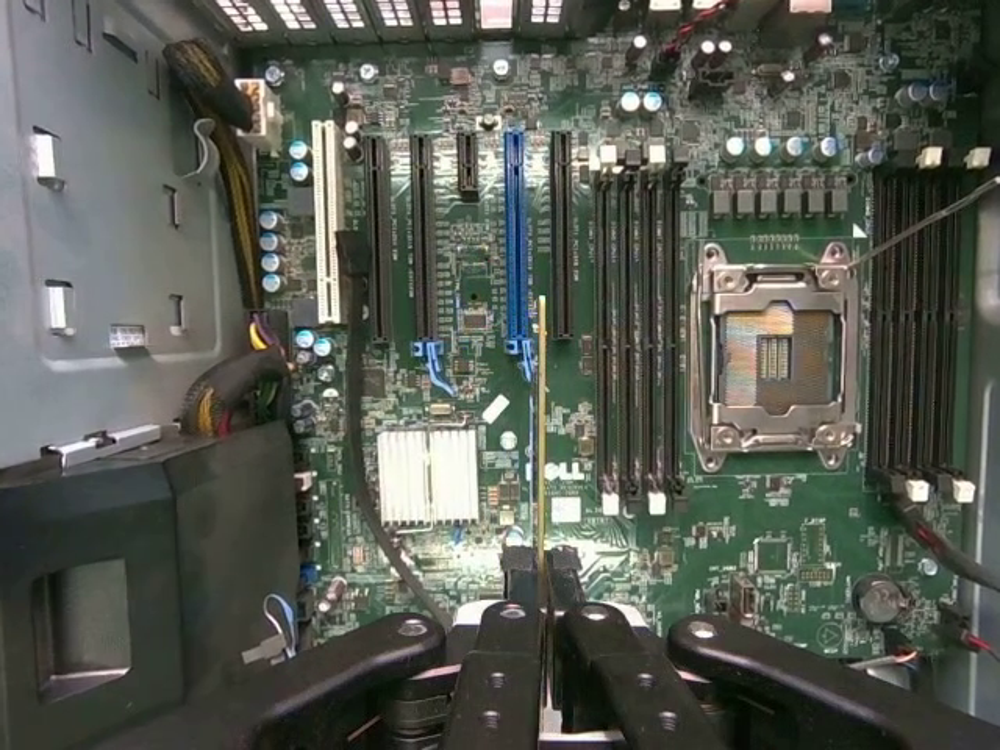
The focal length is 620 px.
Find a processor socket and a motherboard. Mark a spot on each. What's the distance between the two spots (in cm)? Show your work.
Processor socket: pixel (772, 382), depth ≈ 27.7 cm
Motherboard: pixel (647, 360), depth ≈ 27.7 cm
Offset in the image plane ≈ 5.8 cm
Depth offset = 27.7 − 27.7 = 0.0 cm
Total distance = √(offset in the image plane² + depth offset²) = √(5.8² + 0.0²) = 5.8 cm
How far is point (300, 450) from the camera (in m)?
0.28
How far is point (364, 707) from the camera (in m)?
0.09
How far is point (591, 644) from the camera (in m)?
0.10
